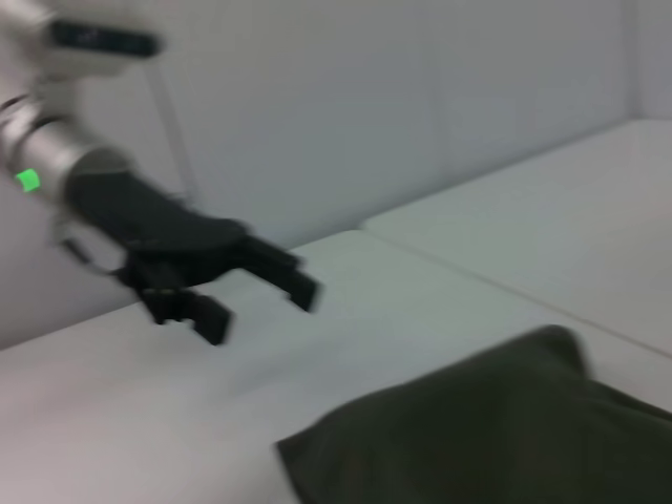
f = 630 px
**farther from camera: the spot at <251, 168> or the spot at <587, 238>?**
spot at <251, 168>

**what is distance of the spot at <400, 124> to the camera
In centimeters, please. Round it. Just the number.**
95

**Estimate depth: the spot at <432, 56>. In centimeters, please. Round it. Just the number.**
94

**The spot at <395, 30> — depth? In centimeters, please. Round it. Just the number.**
90

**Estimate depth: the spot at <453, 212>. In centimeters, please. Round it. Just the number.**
89

